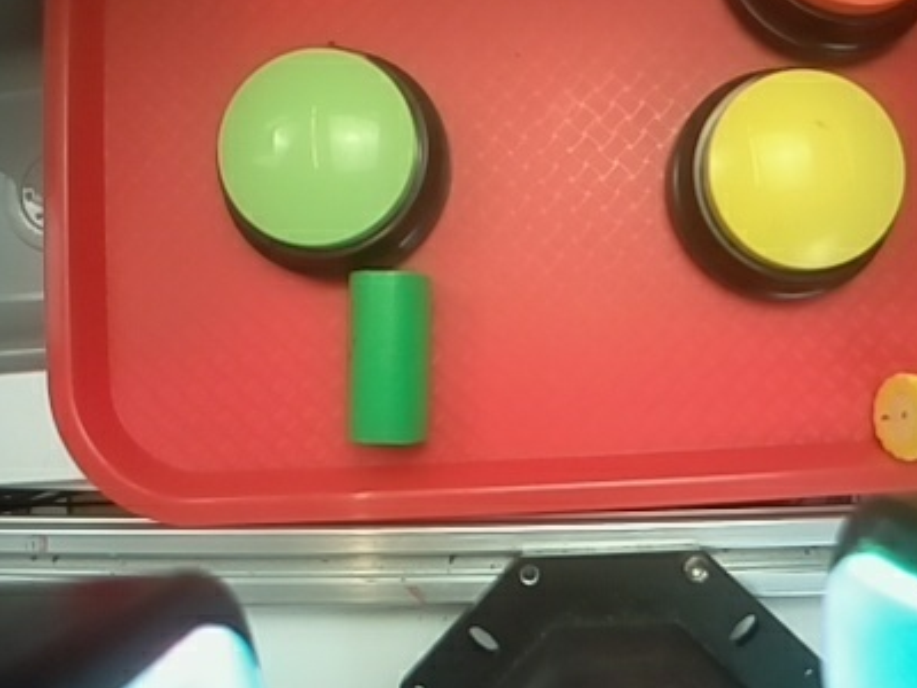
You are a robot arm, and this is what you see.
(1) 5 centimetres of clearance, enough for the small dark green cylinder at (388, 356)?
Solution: Yes.
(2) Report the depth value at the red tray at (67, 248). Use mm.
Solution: 288 millimetres.
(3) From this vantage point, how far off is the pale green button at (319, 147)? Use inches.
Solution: 10.4 inches.
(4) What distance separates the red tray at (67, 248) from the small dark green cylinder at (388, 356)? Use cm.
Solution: 14.0 centimetres.
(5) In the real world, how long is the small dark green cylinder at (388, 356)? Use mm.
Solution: 62 millimetres.
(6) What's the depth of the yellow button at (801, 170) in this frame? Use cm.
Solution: 26.6 centimetres.
